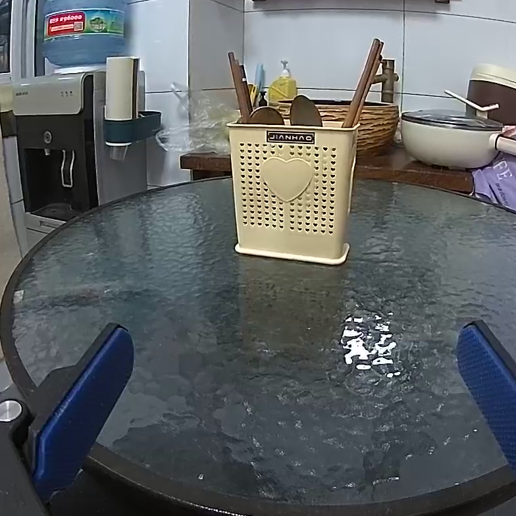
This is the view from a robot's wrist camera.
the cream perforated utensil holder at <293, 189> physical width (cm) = 13.5
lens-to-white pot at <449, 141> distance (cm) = 92.3
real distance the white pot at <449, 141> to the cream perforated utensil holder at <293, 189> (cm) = 62.1
